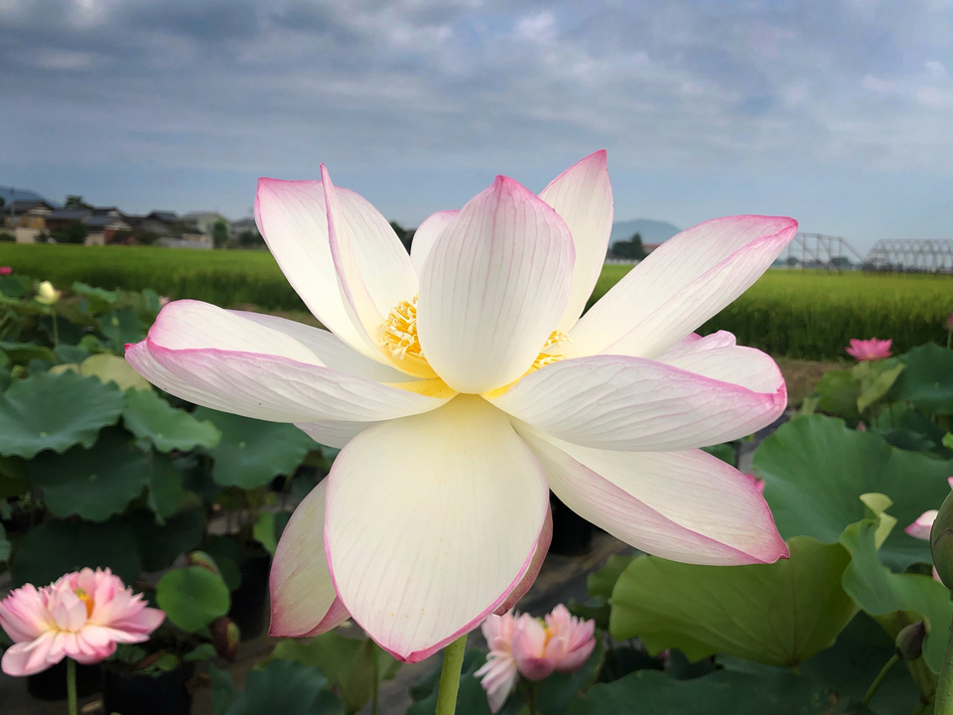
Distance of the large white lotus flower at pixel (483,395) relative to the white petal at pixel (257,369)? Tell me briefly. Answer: Roughly 0.090m.
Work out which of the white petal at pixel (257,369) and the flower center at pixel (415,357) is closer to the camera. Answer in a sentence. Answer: The white petal is the nearer one.
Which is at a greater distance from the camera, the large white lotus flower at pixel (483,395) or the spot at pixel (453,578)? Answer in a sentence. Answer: That would be the large white lotus flower at pixel (483,395).
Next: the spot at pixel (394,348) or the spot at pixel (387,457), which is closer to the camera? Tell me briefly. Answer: Should be the spot at pixel (387,457).
